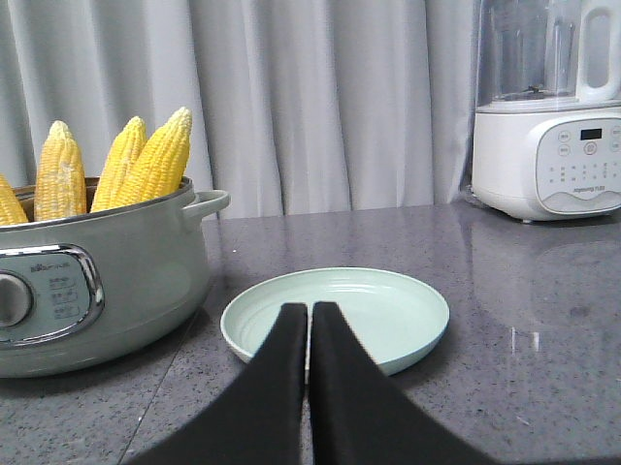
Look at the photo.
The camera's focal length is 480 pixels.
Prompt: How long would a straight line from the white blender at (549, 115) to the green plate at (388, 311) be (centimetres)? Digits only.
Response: 41.4

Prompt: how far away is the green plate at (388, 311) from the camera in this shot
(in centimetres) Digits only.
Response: 45.7

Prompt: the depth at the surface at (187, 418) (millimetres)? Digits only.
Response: 341

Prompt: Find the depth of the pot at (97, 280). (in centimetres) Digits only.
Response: 37.4

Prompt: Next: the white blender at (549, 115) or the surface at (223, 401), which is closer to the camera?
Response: surface at (223, 401)

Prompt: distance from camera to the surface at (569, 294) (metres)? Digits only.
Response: 0.491

